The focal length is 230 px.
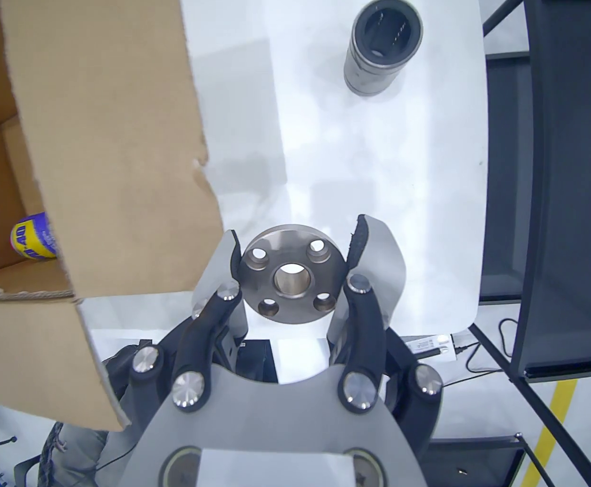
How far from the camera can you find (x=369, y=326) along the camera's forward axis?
0.230ft

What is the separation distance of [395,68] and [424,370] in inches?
7.86

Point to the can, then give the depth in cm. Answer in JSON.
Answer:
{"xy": [33, 238], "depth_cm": 24.7}

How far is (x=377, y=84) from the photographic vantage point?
196mm

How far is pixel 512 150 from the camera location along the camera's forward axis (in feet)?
2.34

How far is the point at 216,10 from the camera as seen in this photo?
21.6 centimetres

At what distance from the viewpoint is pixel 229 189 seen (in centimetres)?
27.6

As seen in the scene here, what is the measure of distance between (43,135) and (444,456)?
65.94 inches

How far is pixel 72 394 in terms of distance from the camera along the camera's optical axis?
0.18 meters

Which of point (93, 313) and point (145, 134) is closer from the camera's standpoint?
point (145, 134)

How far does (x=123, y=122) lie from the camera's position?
0.363 feet

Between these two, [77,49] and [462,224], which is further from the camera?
[462,224]

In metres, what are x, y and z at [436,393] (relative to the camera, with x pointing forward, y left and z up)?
(0.065, -0.040, -0.043)

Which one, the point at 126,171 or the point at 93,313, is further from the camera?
the point at 93,313

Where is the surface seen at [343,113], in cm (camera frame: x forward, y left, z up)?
(23.7, -5.0, 14.0)

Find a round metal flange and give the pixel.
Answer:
(293, 276)

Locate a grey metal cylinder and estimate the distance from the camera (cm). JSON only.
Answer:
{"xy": [382, 47], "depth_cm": 18.6}

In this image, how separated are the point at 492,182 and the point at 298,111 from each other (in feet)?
2.75

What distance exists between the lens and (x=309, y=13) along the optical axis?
0.21 meters

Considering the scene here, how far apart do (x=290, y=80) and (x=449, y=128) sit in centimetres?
17.6
